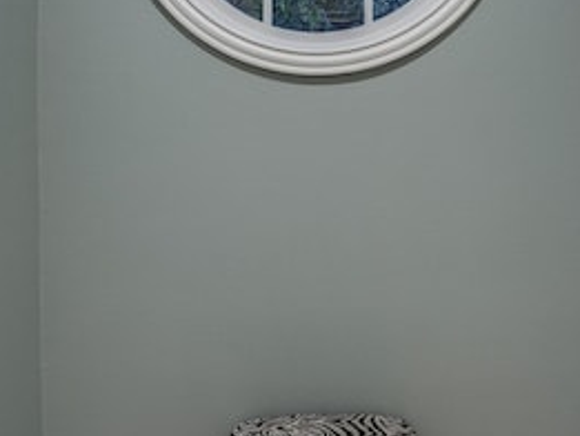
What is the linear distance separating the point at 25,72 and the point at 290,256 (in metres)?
0.81

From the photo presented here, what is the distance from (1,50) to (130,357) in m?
0.83

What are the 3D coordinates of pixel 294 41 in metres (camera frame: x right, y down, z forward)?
(0.01, -0.47, 1.63)

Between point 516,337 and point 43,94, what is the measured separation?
138 cm

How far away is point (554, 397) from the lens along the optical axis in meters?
1.70

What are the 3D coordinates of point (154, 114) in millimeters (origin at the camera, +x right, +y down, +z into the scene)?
(-350, -274, 1646)

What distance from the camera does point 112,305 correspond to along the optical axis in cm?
171

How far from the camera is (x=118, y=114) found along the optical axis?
1.65 meters

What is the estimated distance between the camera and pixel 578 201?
163cm

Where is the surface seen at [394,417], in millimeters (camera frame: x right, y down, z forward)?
(273, 503, 1703)

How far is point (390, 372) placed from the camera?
1.70 m

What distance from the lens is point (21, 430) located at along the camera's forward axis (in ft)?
5.44

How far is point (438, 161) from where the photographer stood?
5.33 feet

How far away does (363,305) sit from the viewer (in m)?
1.69

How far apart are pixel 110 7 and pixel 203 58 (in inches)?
10.9

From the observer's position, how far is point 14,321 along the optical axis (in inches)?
62.9

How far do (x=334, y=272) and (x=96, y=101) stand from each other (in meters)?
0.76

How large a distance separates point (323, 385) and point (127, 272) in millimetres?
587
